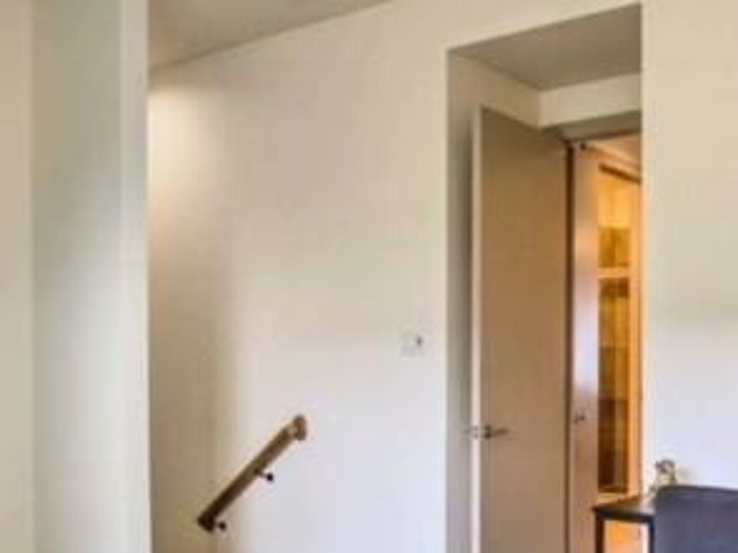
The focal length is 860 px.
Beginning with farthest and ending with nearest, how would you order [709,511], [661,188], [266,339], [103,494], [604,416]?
[604,416], [266,339], [103,494], [661,188], [709,511]

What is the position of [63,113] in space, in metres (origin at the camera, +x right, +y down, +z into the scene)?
(-1.36, -0.72, 4.26)

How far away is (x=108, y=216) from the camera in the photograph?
12.9 feet

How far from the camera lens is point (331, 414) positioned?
14.3 ft

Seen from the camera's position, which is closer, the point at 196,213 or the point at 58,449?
the point at 58,449

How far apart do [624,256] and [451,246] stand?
8.46ft

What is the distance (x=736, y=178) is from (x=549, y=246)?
57.3 inches

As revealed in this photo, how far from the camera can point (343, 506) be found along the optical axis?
4.29 m

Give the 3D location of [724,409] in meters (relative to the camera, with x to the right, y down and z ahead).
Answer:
(1.32, 0.49, 3.01)

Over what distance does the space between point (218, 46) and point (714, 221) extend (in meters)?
2.98

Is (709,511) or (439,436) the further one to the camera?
(439,436)

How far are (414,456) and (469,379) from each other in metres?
0.45

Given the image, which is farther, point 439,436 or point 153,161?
point 153,161

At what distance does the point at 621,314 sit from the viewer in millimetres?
6145

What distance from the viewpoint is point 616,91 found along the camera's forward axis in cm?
431

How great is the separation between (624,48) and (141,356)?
2528mm

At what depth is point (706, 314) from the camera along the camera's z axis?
308 cm

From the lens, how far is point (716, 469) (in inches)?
119

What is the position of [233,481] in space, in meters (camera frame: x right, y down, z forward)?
(-0.72, 1.12, 4.77)

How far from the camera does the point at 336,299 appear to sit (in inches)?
173

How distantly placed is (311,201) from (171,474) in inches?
75.3

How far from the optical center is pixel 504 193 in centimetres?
405

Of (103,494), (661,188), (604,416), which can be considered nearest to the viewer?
(661,188)
